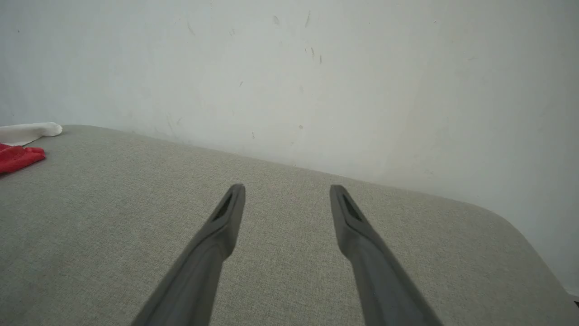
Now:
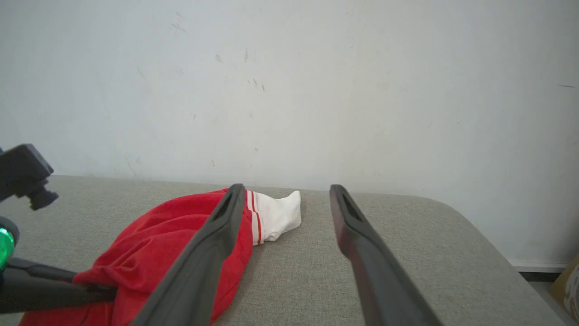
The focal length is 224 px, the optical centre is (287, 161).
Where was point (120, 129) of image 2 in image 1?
[163, 88]
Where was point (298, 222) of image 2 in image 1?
hidden
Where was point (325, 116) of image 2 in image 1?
[385, 101]
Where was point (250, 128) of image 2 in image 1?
[298, 104]
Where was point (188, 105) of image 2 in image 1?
[235, 71]
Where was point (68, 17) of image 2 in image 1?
out of view
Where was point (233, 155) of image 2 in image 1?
[275, 130]
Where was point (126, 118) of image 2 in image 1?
[171, 77]
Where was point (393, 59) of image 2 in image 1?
[482, 44]
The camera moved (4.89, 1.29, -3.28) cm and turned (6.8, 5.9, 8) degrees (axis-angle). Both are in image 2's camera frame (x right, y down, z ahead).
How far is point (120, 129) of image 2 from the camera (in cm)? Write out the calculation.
Same point in image 1: (163, 88)
Lens distortion: small
Corrected for the turn = (163, 88) rotated by (-6.8, -5.9, -8) degrees = (127, 133)
Parallax in x = 127 − 120 = 7 px, too small to triangulate
Estimated depth ≈ 59.6 cm
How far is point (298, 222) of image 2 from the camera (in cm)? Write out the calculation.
Same point in image 1: hidden, so can't triangulate
Estimated depth ≈ 35.1 cm
